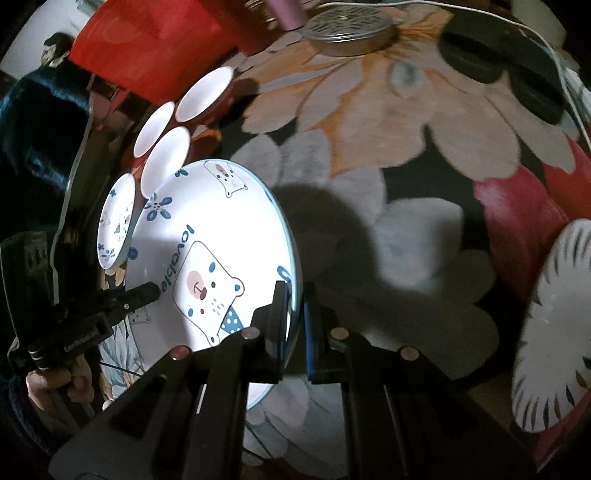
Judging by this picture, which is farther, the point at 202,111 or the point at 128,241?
the point at 128,241

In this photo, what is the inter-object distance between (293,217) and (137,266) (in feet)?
0.526

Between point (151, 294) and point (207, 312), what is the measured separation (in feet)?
0.223

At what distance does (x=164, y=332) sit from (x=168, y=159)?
25.1 cm

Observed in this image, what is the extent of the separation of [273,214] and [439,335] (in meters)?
0.157

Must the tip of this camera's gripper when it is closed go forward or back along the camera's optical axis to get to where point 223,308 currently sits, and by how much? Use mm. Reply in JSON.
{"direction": "forward", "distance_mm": 22}

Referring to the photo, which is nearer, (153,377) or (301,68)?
(153,377)

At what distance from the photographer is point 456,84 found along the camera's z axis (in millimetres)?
167

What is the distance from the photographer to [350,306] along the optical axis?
17.5 centimetres

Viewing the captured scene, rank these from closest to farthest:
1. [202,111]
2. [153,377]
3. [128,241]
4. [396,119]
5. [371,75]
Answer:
[153,377], [396,119], [371,75], [202,111], [128,241]

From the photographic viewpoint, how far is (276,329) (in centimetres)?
8.1

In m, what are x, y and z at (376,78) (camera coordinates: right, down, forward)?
(0.101, -0.187, 0.210)

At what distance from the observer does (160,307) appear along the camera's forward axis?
17.9 centimetres

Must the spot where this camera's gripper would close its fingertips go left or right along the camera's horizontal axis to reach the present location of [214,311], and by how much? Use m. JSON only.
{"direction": "left", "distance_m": 0.059}

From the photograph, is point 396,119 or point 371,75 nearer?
point 396,119

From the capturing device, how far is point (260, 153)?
0.825ft

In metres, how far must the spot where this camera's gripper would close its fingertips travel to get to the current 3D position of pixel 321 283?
0.066

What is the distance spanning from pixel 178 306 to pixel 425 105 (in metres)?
0.313

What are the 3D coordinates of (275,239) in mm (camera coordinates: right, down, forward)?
(-9, 3, 132)

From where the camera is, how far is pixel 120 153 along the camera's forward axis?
47.5 cm

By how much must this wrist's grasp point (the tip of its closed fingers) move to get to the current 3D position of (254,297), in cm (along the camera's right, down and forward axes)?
(-2.5, 0.3, 1.2)

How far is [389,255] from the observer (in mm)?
171

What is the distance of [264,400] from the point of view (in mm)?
181

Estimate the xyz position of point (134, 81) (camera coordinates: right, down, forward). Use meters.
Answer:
(-0.322, -0.314, 0.299)

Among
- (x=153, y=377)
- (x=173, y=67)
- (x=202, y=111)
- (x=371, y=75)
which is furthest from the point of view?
(x=173, y=67)

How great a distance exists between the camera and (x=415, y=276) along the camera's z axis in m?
0.159

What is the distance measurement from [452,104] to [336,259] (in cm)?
21.0
